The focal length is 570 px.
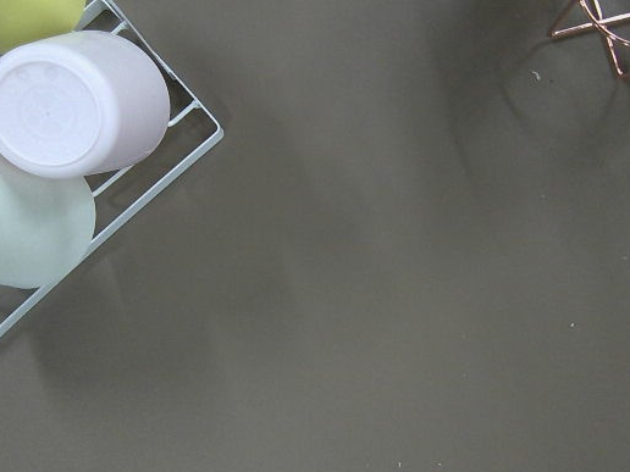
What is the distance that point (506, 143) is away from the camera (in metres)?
0.390

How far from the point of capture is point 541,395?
373 mm

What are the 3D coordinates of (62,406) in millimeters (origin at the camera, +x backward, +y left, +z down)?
(-386, 169, 115)

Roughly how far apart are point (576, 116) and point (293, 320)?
0.241 m

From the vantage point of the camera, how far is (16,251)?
271 millimetres

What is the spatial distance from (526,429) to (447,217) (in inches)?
5.92

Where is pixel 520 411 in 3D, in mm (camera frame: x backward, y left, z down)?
(-373, -137, 117)

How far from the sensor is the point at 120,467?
380 mm

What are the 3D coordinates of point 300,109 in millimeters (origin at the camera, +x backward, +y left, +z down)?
(-398, 10, -89)

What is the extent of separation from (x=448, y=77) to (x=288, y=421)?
0.260m

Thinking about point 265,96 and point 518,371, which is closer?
point 518,371

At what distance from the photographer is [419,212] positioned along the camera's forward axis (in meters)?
0.388

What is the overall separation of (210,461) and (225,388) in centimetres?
4.8

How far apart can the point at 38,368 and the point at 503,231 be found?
1.078 feet

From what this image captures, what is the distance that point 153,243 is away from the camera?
0.393 meters

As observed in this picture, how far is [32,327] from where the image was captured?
1.284 ft

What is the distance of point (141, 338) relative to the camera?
1.272ft

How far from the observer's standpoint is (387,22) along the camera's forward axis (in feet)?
1.315

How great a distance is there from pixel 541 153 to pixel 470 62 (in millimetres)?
80
